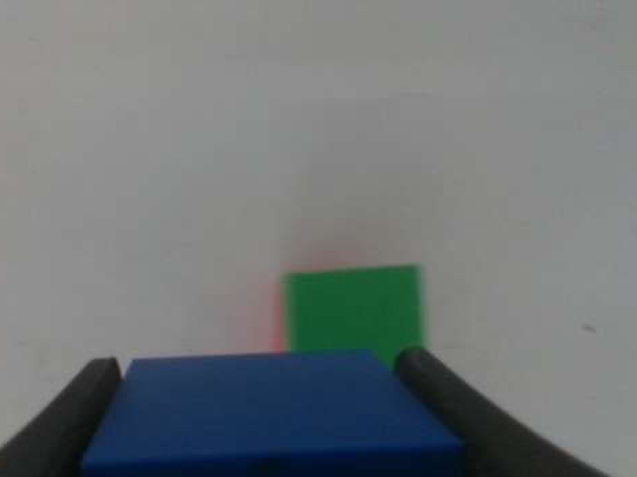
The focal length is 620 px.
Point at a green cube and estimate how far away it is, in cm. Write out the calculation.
Position in the image: (351, 305)
Endpoints: (287, 322), (421, 315)
Size in the image = sqrt((421 - 287)^2 + (322 - 315)^2) = 134 px
Physical size: about 5.0 cm
Depth = focal length * physical size / size in the image = 620 * 5.0 / 134 = 23.1 cm
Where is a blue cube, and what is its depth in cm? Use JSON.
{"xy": [293, 420], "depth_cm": 10.1}
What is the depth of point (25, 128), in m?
0.33
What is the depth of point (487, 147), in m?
0.34
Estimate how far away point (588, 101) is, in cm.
34.1
